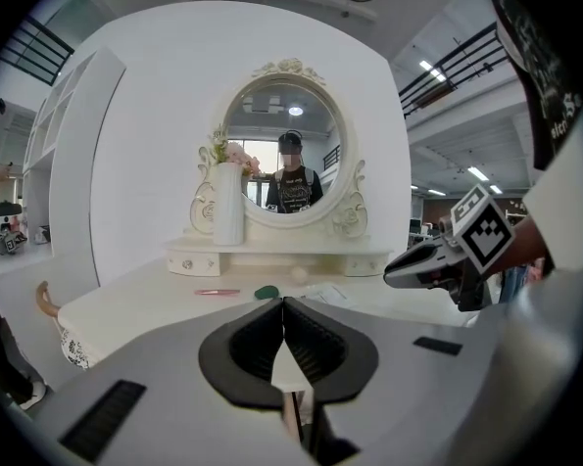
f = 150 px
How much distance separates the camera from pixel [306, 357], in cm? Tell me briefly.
Pixel [306, 357] lies at roughly 8.0 centimetres from the camera.

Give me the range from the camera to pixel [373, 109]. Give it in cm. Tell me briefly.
The range from the camera to pixel [373, 109] is 52.3 centimetres.

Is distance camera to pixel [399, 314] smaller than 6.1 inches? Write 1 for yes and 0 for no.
0

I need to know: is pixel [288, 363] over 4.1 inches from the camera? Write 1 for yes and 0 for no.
1

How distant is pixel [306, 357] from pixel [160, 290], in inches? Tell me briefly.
The Euclidean distance from pixel [160, 290] to pixel [306, 357] measures 14.7 inches.

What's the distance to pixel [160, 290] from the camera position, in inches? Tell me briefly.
In this image, the depth of pixel [160, 290] is roughly 10.4 inches.

